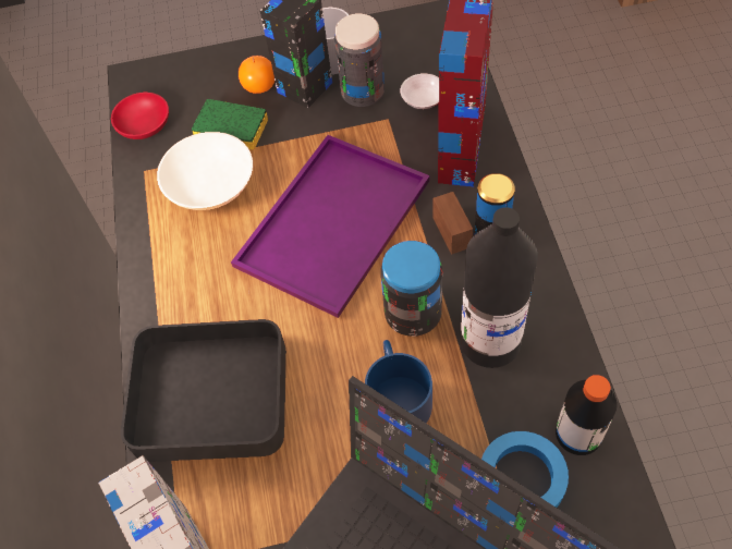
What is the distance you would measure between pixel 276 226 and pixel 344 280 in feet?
0.517

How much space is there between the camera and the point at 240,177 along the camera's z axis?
56.51 inches

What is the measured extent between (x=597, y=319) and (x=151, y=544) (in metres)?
1.464

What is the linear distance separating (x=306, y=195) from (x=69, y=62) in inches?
66.18

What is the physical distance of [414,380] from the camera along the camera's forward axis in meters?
1.225

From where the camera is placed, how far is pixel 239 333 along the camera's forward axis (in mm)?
1269

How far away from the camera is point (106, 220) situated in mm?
2394

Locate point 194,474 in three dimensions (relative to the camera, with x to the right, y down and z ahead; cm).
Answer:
(-23.8, 27.8, 117.6)

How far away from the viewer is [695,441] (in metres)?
1.950

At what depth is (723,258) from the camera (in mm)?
2197

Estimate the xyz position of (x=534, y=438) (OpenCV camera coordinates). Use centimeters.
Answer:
(22.6, 22.0, 114.8)

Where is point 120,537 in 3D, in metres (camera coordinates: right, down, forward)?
(-0.494, 0.529, 1.699)

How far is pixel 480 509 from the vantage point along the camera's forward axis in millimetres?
1006

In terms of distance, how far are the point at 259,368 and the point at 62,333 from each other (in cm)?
54.1

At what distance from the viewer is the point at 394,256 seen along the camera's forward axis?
117.9 cm

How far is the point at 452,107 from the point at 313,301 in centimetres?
35.6

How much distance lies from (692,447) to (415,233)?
0.989 meters

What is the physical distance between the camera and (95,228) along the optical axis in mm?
1992
